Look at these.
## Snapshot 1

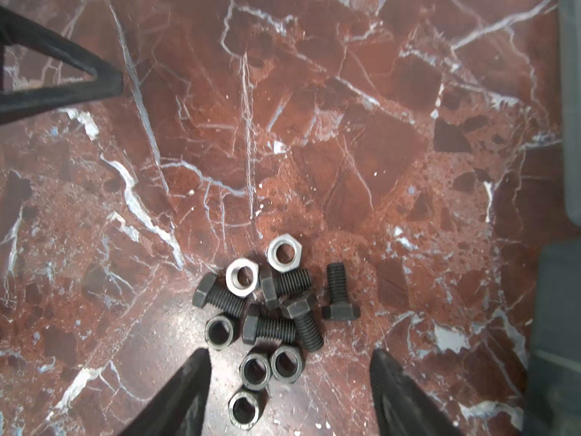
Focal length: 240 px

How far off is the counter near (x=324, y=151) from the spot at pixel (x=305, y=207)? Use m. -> About 0.045 m.
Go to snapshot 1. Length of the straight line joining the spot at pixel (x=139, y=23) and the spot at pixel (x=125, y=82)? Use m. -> About 0.063 m.
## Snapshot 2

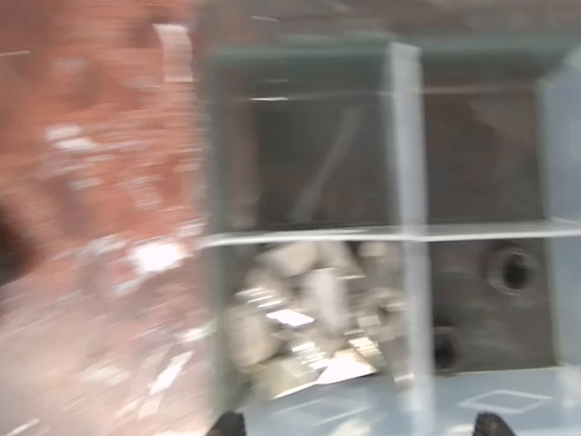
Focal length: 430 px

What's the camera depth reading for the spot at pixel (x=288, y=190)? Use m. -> About 0.205 m.
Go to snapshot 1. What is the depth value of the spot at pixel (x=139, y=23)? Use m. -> About 0.243 m.
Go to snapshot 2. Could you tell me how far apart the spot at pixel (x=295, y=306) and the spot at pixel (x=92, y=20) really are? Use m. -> About 0.161 m.
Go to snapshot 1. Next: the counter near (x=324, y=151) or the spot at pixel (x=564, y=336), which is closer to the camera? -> The spot at pixel (x=564, y=336).
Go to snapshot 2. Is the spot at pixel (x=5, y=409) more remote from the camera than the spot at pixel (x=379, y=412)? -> Yes.
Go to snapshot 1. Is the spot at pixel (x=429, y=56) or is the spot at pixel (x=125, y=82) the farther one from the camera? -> The spot at pixel (x=125, y=82).
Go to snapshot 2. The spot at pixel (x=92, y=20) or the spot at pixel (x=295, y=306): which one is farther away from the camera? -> The spot at pixel (x=92, y=20).
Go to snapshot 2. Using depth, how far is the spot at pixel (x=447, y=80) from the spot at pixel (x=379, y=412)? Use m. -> About 0.136 m.
